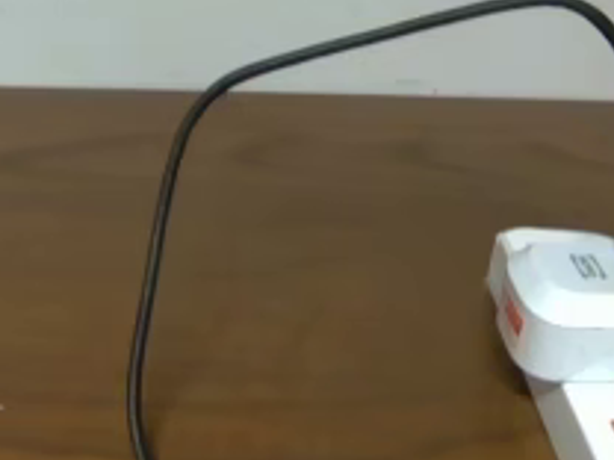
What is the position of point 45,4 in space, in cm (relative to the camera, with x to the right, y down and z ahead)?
(-16.2, -13.9, 57.9)

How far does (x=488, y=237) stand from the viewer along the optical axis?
0.462 meters

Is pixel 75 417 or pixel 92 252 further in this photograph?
pixel 92 252

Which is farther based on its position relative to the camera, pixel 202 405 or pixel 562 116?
pixel 562 116

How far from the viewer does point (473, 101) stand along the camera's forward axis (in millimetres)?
593

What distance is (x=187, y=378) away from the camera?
36.2cm

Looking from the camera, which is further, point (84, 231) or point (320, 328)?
point (84, 231)

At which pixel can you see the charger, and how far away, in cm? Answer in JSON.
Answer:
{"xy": [597, 311], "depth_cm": 33.3}

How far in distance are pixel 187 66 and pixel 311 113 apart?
9.1cm

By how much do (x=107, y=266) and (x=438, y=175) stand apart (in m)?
0.185

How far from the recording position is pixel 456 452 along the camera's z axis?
340 millimetres

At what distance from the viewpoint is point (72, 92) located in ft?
1.933

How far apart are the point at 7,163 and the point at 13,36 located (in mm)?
123

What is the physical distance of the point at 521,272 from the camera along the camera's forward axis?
350mm

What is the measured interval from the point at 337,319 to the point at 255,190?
114 millimetres

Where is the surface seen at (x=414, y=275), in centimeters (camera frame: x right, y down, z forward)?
(4.5, 2.0, 43.0)

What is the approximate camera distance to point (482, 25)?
603 mm

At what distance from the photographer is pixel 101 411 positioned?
34.5cm
